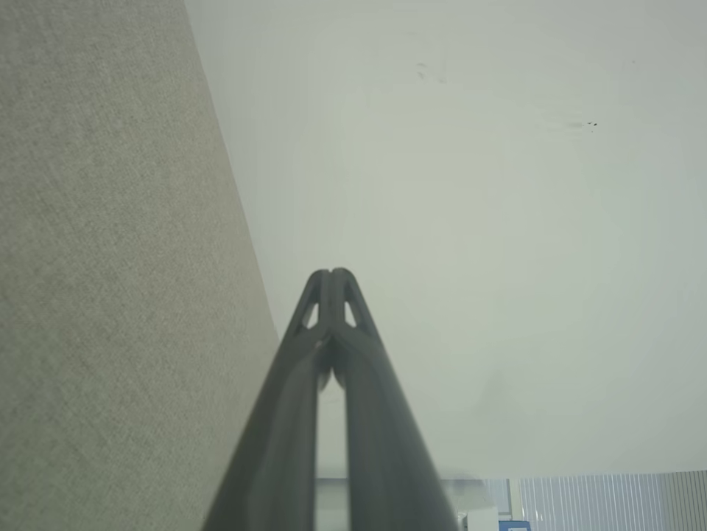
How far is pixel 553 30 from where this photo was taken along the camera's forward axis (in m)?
0.47

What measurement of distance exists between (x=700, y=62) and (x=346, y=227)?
56.9cm

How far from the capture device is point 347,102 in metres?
0.54

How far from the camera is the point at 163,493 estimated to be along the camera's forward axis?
0.23m

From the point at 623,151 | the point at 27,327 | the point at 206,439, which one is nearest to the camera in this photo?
the point at 27,327

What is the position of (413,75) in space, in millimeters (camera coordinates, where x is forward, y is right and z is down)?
(518, 87, -277)

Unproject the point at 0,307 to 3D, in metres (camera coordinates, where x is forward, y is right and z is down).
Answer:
(0.133, -0.137, 0.016)

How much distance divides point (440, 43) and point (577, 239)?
0.41 m

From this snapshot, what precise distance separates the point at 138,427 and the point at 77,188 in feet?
0.46

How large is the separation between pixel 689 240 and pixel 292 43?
2.457 ft

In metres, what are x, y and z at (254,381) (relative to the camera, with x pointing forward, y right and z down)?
(0.401, -0.110, 0.127)

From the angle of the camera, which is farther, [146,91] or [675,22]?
[675,22]

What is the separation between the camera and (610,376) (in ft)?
2.74

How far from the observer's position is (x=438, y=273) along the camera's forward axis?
0.73m

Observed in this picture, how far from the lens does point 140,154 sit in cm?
22.4

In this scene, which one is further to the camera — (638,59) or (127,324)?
(638,59)

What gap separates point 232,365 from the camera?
1.136 feet

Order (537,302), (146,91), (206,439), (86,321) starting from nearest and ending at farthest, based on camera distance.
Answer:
1. (86,321)
2. (146,91)
3. (206,439)
4. (537,302)

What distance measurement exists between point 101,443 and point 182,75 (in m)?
0.27

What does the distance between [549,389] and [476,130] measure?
647mm

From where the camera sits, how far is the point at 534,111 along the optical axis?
54.3cm

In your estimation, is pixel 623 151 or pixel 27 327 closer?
pixel 27 327

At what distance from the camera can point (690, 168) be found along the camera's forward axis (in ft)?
1.84
